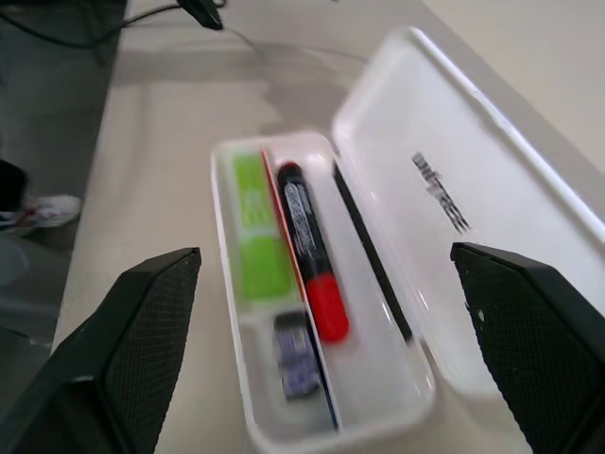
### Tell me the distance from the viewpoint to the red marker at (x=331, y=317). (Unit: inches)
Close to 7.6in.

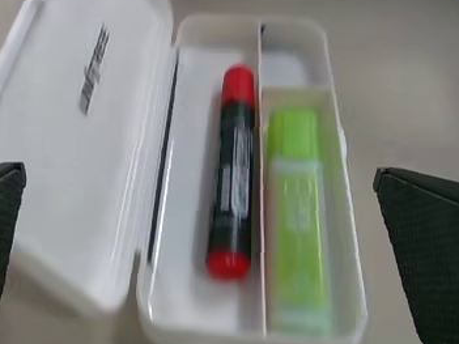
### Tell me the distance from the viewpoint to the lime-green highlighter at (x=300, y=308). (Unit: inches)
Close to 7.7in.

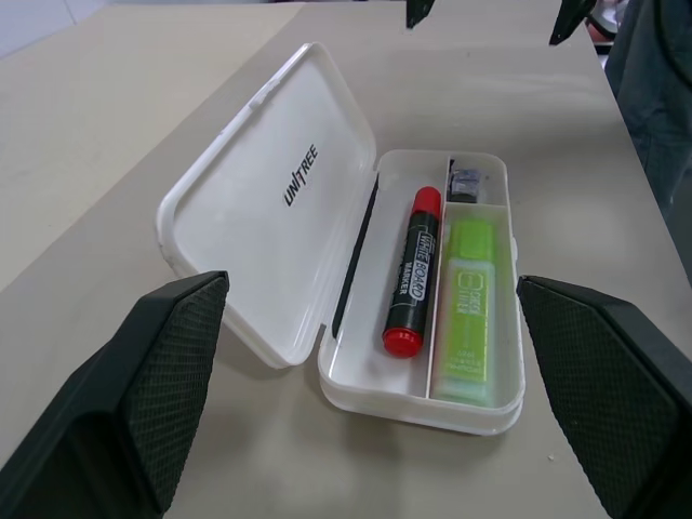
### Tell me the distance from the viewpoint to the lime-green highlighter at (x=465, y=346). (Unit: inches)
Close to 7.4in.

